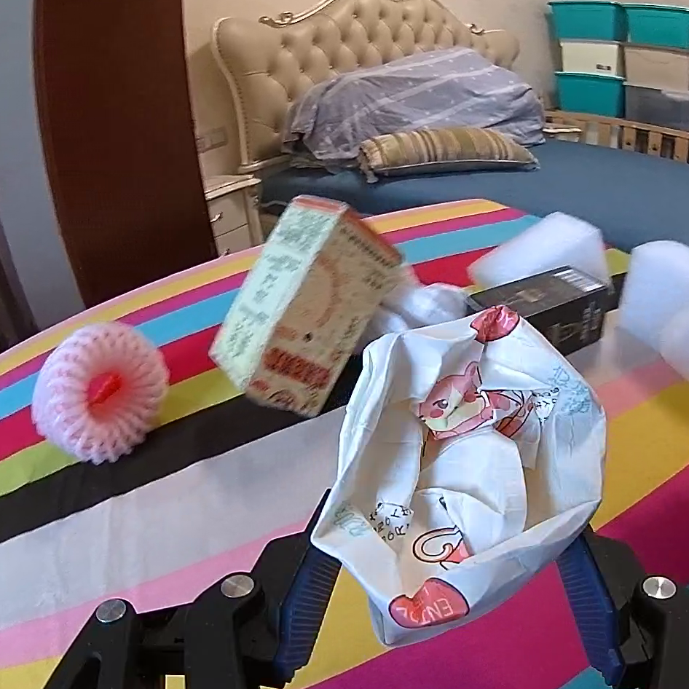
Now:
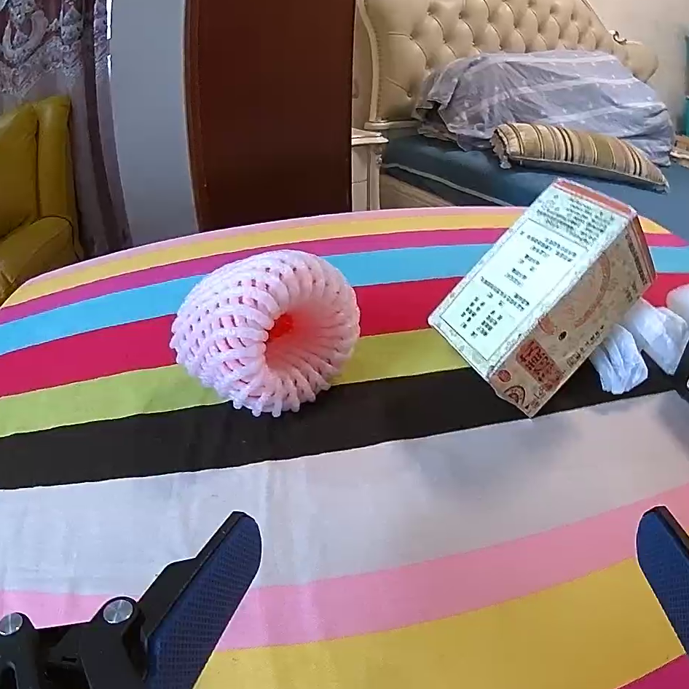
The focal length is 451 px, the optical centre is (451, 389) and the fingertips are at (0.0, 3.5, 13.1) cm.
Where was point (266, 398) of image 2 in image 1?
[98, 447]
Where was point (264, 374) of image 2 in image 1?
[91, 428]
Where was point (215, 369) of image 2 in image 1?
[56, 431]
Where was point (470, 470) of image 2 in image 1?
[257, 470]
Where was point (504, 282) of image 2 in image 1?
[253, 305]
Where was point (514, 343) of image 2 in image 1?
[258, 355]
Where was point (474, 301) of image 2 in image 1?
[235, 327]
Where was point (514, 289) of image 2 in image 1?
[259, 308]
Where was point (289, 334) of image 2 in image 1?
[117, 392]
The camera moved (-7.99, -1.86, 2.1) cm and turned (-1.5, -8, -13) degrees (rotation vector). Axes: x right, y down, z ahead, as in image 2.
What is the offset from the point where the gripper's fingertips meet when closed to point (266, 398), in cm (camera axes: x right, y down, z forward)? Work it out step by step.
In image 1: (98, 447)
Lens distortion: too large to triangulate
Depth by eye ~ 18.4 cm
Right of the camera ~ -8.0 cm
Down from the camera ~ 0.4 cm
Offset = (right, down, depth) - fingertips = (-8.0, 0.4, 18.4) - (0.0, 3.5, 13.1) = (-8.0, -3.1, 5.3) cm
Between the fingers? no
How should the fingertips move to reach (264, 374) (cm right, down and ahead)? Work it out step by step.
In image 1: (91, 428)
Lens distortion: too large to triangulate
Depth by eye ~ 17.8 cm
Right of the camera ~ -7.9 cm
Down from the camera ~ -0.6 cm
Offset = (right, down, depth) - fingertips = (-7.9, -0.6, 17.8) - (0.0, 3.5, 13.1) = (-7.9, -4.1, 4.7) cm
Between the fingers? no
